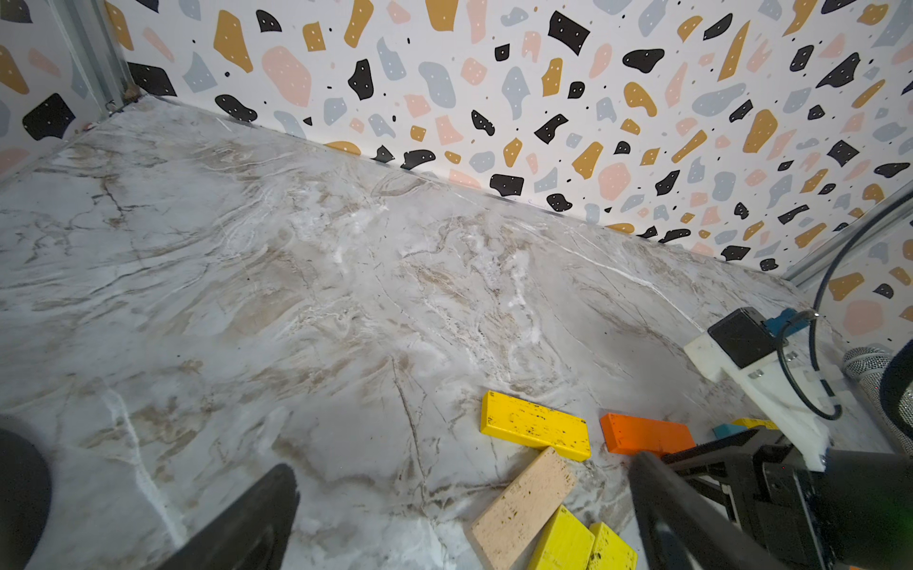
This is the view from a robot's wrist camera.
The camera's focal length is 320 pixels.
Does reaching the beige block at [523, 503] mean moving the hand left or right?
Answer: Right.
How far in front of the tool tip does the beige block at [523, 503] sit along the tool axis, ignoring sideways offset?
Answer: 7.3 centimetres.
